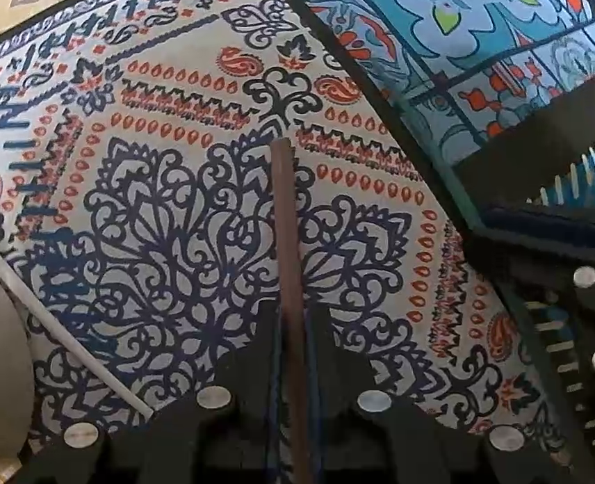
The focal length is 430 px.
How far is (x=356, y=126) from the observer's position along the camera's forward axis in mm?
152

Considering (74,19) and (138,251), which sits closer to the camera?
(138,251)

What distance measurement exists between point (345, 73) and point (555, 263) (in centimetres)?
10.4

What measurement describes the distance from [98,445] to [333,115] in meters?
0.130

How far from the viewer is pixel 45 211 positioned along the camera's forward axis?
0.426 feet

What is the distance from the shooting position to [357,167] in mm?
147

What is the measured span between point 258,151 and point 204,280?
0.048 m

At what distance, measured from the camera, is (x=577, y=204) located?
155 mm

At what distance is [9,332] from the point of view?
106 millimetres

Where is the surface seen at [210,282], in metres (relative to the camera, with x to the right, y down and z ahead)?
(-0.027, 0.013, 0.132)

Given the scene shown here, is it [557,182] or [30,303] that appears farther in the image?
[557,182]

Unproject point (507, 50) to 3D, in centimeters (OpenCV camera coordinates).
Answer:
(10.1, -9.0, 17.3)

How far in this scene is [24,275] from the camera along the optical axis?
0.405 feet

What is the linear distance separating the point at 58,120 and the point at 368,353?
13.8 centimetres

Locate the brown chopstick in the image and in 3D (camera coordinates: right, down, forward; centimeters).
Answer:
(283, 234), at (-0.4, -0.2, 13.5)

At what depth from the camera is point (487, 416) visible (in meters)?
0.130

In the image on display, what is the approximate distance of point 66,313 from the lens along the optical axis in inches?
4.84
